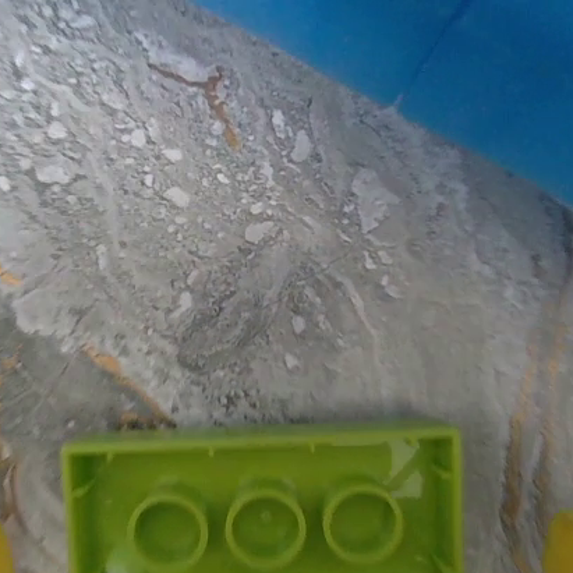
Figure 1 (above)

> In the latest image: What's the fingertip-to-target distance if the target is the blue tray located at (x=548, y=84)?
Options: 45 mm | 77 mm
77 mm
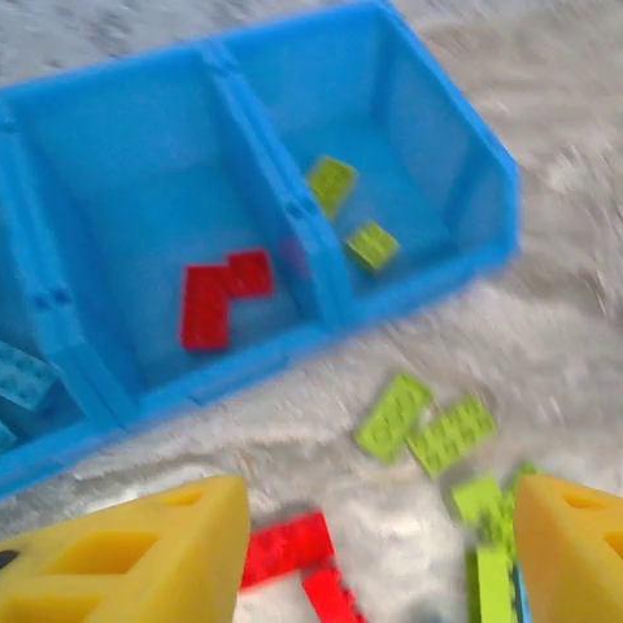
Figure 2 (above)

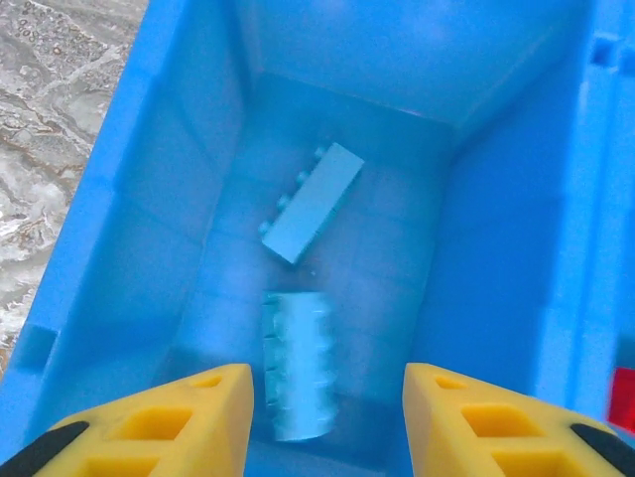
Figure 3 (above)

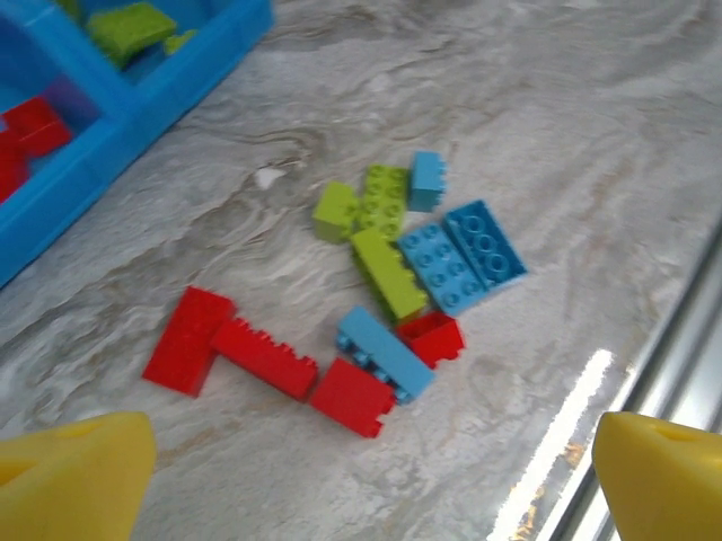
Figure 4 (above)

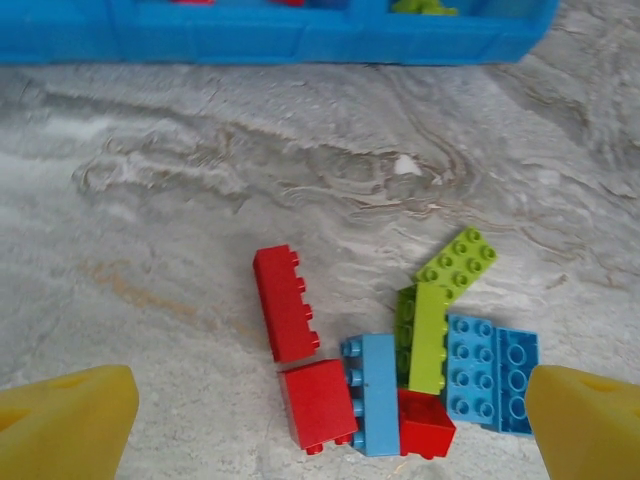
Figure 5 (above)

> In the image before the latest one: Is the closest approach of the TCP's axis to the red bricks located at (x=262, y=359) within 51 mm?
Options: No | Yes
No
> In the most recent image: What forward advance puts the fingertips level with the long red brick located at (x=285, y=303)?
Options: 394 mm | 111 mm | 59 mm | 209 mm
111 mm
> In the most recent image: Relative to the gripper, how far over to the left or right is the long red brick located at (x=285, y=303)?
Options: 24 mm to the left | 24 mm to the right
24 mm to the left
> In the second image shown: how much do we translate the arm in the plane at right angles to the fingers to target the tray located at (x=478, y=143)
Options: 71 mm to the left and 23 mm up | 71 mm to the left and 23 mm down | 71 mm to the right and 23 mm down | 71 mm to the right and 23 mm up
71 mm to the right and 23 mm up
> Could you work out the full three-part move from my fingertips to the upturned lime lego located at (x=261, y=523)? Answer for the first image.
3 mm to the left, 4 mm up and 0 mm back.
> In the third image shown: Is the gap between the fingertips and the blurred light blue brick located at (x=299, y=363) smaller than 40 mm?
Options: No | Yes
No
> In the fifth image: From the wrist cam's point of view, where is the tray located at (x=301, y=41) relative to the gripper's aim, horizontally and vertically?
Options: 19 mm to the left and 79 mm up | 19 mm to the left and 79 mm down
19 mm to the left and 79 mm up
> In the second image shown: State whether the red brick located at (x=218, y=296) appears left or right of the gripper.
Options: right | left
left
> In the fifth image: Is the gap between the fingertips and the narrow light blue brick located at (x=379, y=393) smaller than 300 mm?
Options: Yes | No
Yes
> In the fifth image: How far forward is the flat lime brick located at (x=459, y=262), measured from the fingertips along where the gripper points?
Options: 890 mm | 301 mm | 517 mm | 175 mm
175 mm
